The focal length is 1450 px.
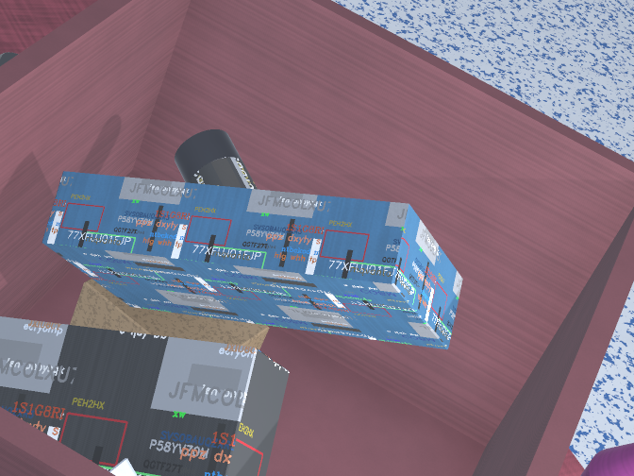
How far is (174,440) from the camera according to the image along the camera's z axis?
605mm

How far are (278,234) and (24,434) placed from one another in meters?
0.19

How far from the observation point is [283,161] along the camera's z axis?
2.841 feet

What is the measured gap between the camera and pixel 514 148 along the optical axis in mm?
805

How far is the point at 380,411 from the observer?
900 millimetres

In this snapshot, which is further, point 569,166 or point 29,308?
point 29,308

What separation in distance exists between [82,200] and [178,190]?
0.165 ft

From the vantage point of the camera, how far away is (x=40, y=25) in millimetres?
1107

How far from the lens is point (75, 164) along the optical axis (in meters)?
0.80

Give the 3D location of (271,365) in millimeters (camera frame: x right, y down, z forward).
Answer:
(-20, 54, 619)

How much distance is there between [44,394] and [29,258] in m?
0.18

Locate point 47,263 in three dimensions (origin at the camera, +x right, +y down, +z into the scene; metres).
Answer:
(-0.158, 0.015, 0.845)

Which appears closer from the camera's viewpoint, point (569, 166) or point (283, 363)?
point (569, 166)

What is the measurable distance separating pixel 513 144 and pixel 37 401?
0.31 m

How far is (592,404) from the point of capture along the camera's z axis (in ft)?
7.52

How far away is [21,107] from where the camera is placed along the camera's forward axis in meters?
0.67

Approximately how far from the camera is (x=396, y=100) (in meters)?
0.82

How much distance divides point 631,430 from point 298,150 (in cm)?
154.6

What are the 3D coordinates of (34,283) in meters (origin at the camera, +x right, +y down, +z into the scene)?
(-0.165, 0.027, 0.840)

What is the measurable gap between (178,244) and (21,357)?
3.44 inches
